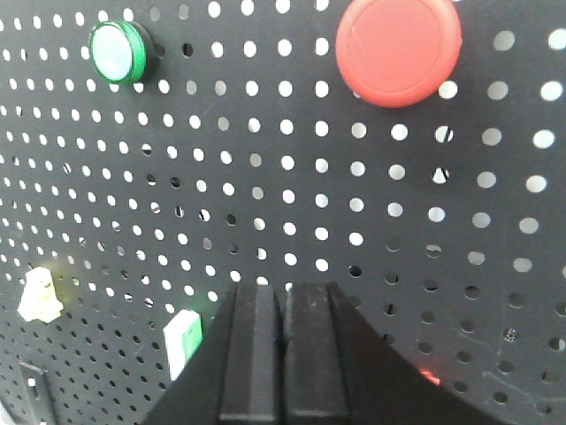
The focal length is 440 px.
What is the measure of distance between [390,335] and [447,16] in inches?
5.47

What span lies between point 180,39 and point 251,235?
0.328 ft

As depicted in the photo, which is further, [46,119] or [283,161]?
[46,119]

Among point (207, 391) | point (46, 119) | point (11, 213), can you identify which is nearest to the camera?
point (207, 391)

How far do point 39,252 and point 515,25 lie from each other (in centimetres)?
31.5

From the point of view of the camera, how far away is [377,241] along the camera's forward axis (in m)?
0.194

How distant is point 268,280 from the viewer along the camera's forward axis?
0.741ft

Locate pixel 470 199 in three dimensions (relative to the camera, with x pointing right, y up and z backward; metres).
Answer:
(0.073, -0.001, -0.172)

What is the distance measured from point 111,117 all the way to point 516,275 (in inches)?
8.23

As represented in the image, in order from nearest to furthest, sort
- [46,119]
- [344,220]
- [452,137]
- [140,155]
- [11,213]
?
[452,137], [344,220], [140,155], [46,119], [11,213]

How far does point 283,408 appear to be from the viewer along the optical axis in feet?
0.228

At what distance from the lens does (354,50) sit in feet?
0.495

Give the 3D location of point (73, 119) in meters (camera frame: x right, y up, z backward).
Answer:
(-0.119, 0.044, -0.251)

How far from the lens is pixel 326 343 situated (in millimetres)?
84

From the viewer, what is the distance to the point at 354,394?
2.60 inches

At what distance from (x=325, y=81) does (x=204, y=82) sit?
6.1cm

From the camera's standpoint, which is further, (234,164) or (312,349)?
(234,164)

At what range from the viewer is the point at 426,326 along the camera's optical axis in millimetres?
197

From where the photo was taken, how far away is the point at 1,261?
0.341 meters

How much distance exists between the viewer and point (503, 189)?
167 millimetres

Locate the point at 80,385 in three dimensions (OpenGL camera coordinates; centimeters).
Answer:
(-16.0, -14.8, -34.6)

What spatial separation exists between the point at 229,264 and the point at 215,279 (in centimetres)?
1.5

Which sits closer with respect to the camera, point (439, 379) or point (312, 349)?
point (312, 349)
